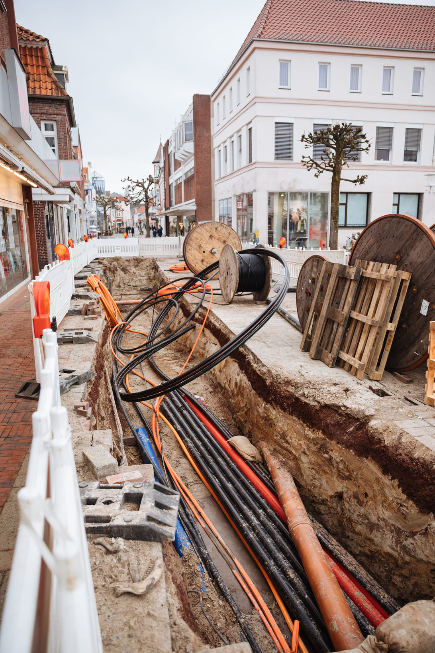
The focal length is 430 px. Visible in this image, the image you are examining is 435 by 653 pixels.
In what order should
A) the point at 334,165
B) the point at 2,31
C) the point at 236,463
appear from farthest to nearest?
1. the point at 334,165
2. the point at 2,31
3. the point at 236,463

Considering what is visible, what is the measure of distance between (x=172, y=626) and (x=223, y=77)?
31925mm

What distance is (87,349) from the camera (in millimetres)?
6777

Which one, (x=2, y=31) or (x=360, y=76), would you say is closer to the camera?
(x=2, y=31)

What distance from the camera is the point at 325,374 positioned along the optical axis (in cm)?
577

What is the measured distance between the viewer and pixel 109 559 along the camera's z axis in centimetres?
268

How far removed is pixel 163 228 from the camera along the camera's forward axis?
219 ft

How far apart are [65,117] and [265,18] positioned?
12208mm

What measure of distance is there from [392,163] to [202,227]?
17990mm

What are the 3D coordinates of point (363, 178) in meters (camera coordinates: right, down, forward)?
(6.86, -6.93, 20.17)

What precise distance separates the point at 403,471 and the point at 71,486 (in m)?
3.51

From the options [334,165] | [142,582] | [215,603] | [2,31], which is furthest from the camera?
[334,165]

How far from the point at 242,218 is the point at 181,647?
86.2 feet

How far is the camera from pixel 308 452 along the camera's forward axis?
5.17m

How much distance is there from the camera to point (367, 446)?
4.38 m

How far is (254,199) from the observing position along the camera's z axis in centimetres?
2448

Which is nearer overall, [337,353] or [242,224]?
[337,353]

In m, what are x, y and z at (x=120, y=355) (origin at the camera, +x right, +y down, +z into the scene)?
(-2.41, 0.72, 10.61)

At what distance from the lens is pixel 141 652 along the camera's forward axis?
210 cm

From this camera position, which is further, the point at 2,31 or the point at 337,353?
the point at 2,31

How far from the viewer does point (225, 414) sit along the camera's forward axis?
7445mm

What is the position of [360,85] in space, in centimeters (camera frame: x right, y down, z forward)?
(809, -1364, 2433)

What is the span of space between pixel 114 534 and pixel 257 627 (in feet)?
5.98
